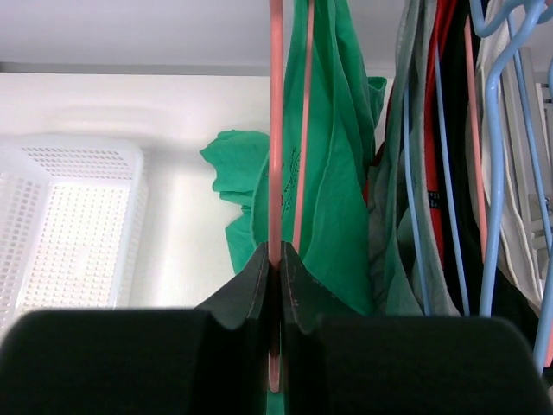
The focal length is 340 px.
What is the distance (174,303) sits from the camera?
0.522m

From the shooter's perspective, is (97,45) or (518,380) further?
(97,45)

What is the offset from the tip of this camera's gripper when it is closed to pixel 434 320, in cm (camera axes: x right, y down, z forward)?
(1.7, -0.7, -11.6)

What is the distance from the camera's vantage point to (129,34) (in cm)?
58.4

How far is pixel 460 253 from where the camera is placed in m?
0.208

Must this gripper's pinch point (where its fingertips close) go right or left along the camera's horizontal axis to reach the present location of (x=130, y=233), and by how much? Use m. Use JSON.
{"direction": "left", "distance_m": 0.198}

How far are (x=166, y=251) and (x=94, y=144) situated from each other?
19.3cm

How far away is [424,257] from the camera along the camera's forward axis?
21.2 centimetres

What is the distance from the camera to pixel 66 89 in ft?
2.136

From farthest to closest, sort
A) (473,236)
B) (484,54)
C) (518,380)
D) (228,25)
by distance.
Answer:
1. (228,25)
2. (484,54)
3. (473,236)
4. (518,380)

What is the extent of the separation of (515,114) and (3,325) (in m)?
0.867

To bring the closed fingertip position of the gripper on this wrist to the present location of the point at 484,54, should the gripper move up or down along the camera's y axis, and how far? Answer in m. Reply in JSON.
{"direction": "up", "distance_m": 0.134}

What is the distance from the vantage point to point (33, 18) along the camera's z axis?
1.886ft

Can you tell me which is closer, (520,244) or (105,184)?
(520,244)

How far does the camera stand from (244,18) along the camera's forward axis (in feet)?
1.736

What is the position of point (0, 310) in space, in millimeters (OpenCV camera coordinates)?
(-437, 156, 527)

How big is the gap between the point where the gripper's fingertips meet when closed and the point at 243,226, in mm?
389

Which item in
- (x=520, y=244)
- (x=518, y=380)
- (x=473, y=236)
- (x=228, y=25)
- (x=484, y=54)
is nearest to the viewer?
(x=518, y=380)

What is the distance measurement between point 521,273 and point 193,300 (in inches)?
16.62

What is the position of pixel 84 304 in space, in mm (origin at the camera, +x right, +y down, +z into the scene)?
(-307, 147, 531)

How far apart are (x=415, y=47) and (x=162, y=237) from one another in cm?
45.2

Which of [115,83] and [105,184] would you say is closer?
[105,184]

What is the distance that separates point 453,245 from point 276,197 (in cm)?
15.0

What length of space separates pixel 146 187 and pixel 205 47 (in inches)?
10.63

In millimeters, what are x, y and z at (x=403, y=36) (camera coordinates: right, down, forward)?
(95, -131, 250)

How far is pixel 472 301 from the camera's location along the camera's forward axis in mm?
202

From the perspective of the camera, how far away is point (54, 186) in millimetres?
589
